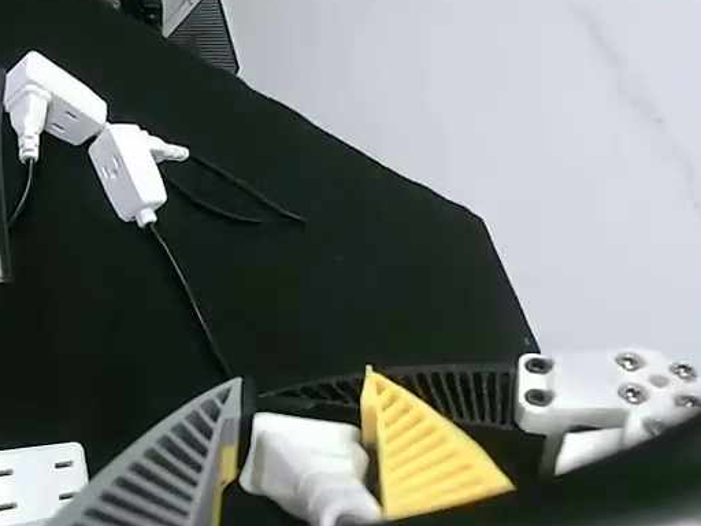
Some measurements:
**Question:** Estimate the camera's range to the white outlet block seen at 2,492. Report lengths in centimetres.
**Answer:** 21.2

**Question:** Which one is farther, camera-wise: the white two-prong plug seen at 295,463 or the point at 616,223?
**Answer:** point at 616,223

**Question:** In this picture, how far from the camera is the point at 155,69, in centimetres?
**Answer:** 39.2

**Question:** Check whether the point at 423,336 lies at a greater depth than the point at 155,122.
**Answer:** yep

**Question:** Taking the point at 62,466 as the closer one, how much farther is the point at 626,181, in centimetres?
**Answer:** 51.4

**Question:** How far into the scene is the point at 630,41, counting from the camera, in centimetres?
**Answer:** 76.4

**Question:** what is distance between the white outlet block seen at 2,492 and the point at 616,223
Report lengths in centimetres.
**Answer:** 69.6

